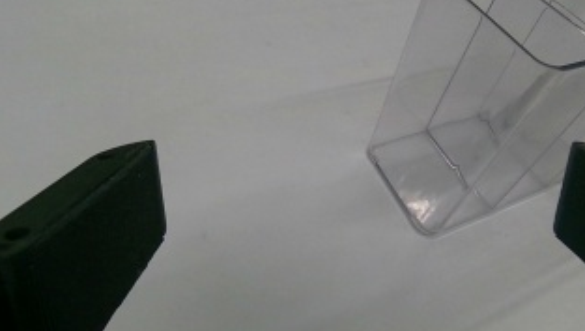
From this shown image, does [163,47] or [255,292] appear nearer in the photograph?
[255,292]

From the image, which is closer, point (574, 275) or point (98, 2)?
point (574, 275)

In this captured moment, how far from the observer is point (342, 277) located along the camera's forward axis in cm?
17.3

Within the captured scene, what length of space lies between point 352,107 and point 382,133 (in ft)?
0.140

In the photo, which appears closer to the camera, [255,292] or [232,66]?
[255,292]

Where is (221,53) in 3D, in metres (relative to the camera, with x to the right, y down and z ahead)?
(-0.043, -0.069, 0.251)

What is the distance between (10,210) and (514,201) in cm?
23.2

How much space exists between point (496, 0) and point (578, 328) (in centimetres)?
14.6

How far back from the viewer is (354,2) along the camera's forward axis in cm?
30.4

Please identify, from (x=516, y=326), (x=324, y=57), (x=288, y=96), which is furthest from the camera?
(x=324, y=57)

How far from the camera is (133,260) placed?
0.281 feet

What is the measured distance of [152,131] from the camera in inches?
8.25

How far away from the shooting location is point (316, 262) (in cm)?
17.6

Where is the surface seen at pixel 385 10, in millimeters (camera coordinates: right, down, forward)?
(72, -120, 304)

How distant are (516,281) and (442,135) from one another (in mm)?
81

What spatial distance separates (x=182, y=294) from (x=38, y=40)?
17.5cm

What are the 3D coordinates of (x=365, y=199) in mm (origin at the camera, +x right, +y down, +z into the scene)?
(36, 16, 198)

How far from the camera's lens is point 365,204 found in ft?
0.642

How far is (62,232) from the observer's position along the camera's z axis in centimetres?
6.5

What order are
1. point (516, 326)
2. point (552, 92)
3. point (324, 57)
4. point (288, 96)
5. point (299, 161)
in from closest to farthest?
1. point (552, 92)
2. point (516, 326)
3. point (299, 161)
4. point (288, 96)
5. point (324, 57)

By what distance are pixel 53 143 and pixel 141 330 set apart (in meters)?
0.101

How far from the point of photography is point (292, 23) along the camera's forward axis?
0.279m

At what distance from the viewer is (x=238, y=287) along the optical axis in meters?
0.166
